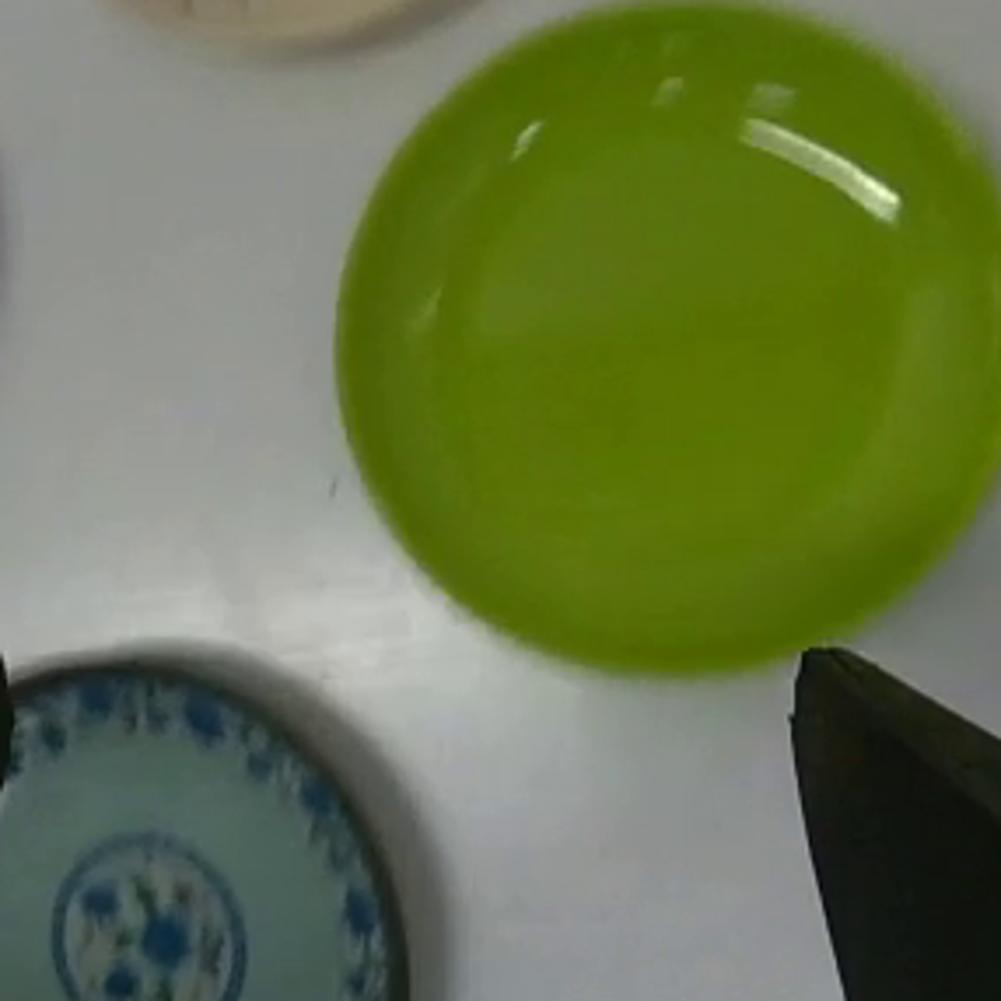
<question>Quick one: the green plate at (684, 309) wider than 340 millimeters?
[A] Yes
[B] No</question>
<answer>B</answer>
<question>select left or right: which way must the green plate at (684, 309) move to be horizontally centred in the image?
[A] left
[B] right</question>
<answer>A</answer>
